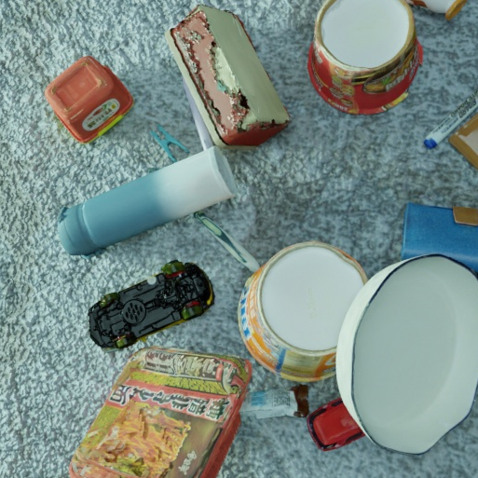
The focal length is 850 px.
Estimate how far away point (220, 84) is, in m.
0.973
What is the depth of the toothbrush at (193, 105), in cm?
106.8
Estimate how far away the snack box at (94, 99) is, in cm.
106.0
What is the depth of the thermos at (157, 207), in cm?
101.5
